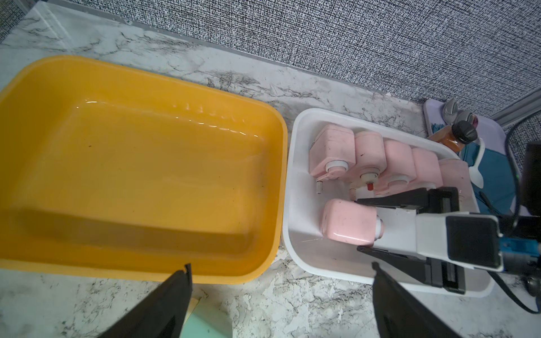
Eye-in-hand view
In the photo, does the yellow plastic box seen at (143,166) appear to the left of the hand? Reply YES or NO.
YES
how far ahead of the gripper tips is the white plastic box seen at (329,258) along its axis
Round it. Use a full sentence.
The approach-axis offset between the TCP and the white plastic box seen at (329,258) is 15 cm.
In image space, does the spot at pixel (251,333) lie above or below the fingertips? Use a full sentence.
The spot at pixel (251,333) appears below the fingertips in the image.
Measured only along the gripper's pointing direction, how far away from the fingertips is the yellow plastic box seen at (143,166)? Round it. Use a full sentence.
Looking down the gripper's axis, the fingertips are behind the yellow plastic box seen at (143,166) by 20 cm.
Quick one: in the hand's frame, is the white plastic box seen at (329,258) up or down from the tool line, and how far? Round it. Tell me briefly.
Move 17 cm down.
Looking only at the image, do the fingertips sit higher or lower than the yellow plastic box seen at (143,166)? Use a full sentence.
In the image, the fingertips appear lower than the yellow plastic box seen at (143,166).
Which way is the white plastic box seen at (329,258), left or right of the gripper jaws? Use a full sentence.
With the gripper as reference, the white plastic box seen at (329,258) sits to the right.
